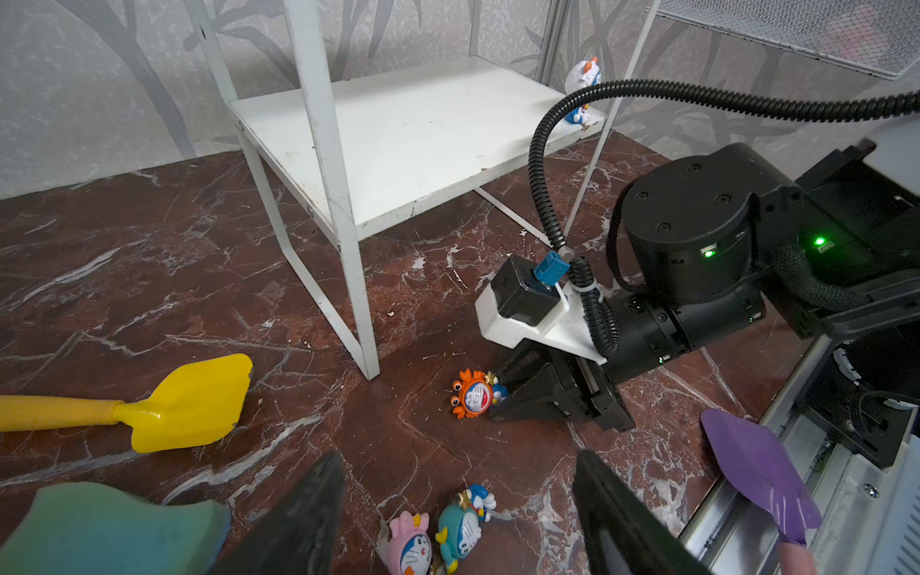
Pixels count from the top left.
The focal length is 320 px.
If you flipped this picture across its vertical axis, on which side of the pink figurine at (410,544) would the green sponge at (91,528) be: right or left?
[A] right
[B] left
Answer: A
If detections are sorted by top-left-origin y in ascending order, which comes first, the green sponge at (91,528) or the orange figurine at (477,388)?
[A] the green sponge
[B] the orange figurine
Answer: B
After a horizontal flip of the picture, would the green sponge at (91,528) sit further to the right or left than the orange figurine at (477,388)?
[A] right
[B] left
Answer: A
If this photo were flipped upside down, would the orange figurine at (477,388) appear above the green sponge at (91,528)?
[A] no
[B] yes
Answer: A
